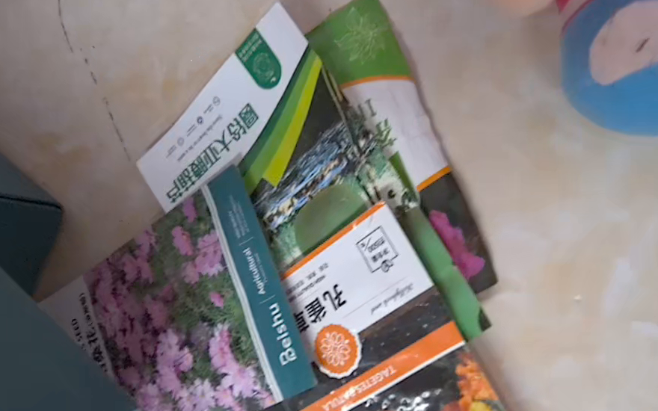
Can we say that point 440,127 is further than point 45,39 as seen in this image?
No

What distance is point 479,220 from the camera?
9.14 inches

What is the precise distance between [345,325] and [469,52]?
0.131m

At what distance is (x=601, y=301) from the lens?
0.689 ft

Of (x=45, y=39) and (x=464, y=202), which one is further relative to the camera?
(x=45, y=39)

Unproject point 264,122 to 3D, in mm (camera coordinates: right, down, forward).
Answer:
(-33, -38, 264)

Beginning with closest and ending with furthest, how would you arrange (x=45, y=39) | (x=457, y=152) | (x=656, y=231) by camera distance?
(x=656, y=231)
(x=457, y=152)
(x=45, y=39)

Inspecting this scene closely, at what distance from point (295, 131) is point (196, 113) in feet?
0.202

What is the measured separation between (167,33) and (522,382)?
0.259 meters

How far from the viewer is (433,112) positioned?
0.806 ft

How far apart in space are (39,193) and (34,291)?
62mm

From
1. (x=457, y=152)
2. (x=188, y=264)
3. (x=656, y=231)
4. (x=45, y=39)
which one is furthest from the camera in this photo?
(x=45, y=39)

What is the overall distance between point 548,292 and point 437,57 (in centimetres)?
11.3

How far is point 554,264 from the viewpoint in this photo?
0.218m

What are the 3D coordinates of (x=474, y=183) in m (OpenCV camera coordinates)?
(0.066, -0.008, 0.235)

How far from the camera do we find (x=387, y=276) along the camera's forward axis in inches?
9.17

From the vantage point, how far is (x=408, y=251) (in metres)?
0.229

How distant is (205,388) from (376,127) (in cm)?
15.5

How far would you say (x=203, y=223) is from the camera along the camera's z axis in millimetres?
275

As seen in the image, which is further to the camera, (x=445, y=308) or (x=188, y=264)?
(x=188, y=264)

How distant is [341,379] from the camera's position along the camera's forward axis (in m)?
0.236

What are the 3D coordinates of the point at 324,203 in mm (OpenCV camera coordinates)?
(-2, 0, 250)

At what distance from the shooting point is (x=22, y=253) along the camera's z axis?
30.0 cm
